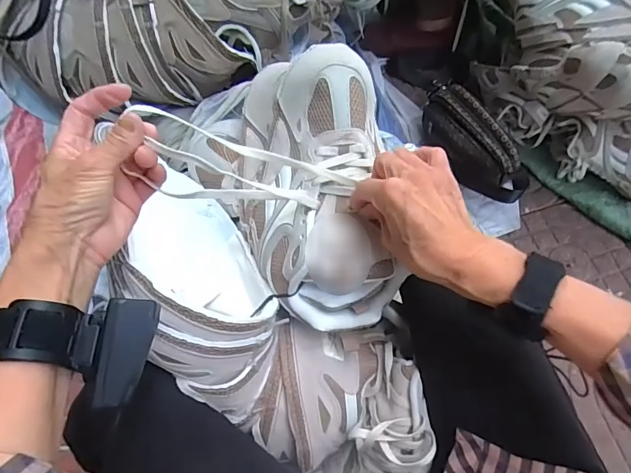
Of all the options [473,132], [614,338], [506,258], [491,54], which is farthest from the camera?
[491,54]

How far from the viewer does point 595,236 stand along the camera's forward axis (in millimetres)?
798

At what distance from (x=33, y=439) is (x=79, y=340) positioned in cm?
5.5

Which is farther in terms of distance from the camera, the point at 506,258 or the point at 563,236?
the point at 563,236

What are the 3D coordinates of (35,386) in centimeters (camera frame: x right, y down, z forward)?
(-15.6, 8.4, 24.3)

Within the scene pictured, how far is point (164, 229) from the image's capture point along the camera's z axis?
50.0 centimetres

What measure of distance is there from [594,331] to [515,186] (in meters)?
0.57

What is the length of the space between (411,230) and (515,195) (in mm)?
558

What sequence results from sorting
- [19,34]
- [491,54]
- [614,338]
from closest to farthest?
[614,338] → [19,34] → [491,54]

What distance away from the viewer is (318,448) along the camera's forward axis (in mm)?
410

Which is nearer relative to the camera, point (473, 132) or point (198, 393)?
point (198, 393)

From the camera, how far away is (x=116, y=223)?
313 mm

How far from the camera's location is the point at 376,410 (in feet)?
1.33

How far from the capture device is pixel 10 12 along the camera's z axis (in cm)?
46.4

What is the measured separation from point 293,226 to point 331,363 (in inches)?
5.70

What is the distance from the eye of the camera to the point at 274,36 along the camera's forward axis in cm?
52.6

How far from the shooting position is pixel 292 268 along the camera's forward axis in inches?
14.62

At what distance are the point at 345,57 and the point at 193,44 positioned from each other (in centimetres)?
19.8

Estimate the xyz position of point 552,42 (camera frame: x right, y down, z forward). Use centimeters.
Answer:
(38.8, -31.6, 67.1)

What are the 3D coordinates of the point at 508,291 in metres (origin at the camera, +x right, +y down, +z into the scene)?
(0.128, 0.036, 0.272)

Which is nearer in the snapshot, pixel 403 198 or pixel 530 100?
pixel 403 198

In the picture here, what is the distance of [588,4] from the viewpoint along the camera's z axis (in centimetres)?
63.4

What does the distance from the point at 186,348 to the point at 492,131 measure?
25.29 inches
